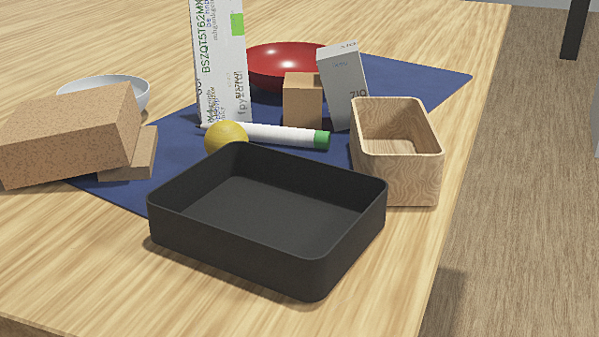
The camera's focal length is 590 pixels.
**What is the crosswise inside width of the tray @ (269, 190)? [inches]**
5

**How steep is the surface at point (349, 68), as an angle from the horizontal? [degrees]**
90

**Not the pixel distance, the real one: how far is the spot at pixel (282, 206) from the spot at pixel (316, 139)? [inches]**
4

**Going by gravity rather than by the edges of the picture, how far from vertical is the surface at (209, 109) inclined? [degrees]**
14

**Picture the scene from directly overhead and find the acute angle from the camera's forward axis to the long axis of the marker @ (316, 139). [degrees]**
76

